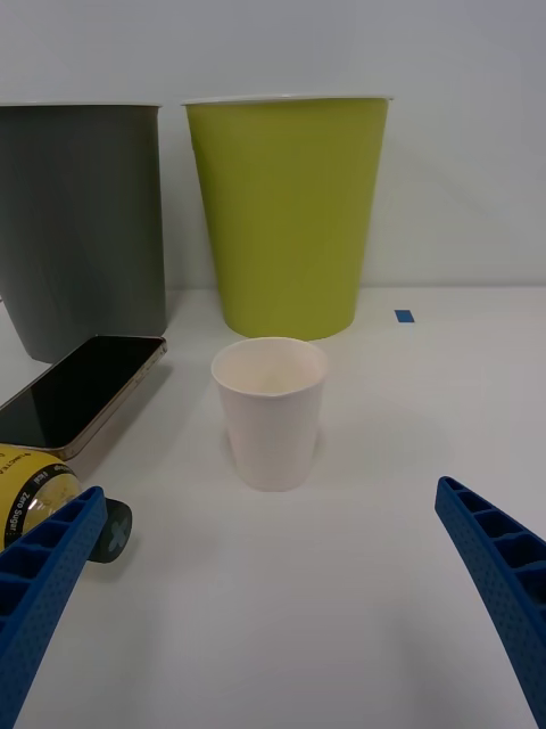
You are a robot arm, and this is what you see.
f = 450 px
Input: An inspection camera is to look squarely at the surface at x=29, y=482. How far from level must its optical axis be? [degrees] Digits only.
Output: 46
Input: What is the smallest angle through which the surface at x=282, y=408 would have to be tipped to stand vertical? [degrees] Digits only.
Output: 8
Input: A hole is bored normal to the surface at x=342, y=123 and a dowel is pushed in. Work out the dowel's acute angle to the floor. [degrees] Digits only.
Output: 12
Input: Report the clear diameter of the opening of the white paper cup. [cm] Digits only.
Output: 6.7
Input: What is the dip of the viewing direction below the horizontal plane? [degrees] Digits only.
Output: 29
